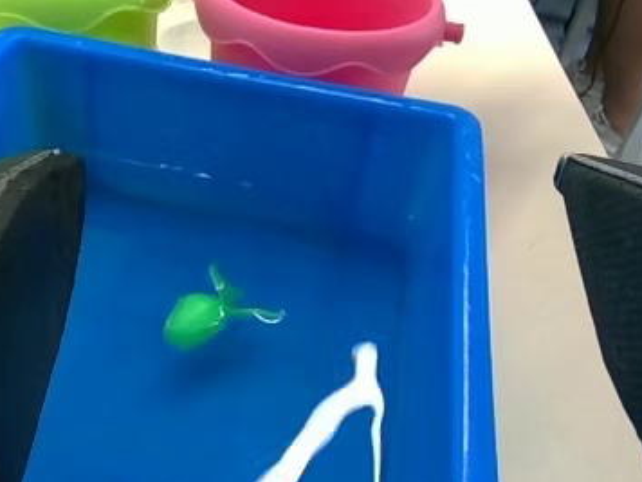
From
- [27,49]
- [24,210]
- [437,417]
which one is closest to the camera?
[24,210]

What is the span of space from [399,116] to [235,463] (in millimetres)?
134

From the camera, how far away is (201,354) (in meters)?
0.24

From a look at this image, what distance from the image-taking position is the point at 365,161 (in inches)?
10.77

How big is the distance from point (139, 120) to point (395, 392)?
0.474 ft

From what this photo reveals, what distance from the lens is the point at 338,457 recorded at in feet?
0.71

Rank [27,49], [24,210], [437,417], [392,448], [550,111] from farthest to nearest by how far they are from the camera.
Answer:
[550,111], [27,49], [392,448], [437,417], [24,210]

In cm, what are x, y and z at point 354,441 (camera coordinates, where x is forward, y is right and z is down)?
(22.2, 1.0, 6.1)

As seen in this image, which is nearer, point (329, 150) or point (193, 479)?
point (193, 479)

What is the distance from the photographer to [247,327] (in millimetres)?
250

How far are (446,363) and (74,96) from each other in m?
0.19

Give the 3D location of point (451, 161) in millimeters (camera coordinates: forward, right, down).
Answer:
(243, 44, -27)

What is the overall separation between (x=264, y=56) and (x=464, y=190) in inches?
4.15

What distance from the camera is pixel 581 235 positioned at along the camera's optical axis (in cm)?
9.6

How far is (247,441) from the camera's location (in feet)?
0.71

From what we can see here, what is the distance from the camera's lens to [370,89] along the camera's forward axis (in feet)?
0.95

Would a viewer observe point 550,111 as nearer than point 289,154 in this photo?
No

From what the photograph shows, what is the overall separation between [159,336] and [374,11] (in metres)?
0.21

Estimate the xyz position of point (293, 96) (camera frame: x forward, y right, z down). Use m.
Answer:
(0.264, -0.011, -0.054)

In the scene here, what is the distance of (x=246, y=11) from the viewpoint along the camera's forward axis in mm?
285

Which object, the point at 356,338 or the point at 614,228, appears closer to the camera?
the point at 614,228

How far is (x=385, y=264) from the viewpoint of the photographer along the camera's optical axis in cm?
28.7

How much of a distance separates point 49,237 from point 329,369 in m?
0.17
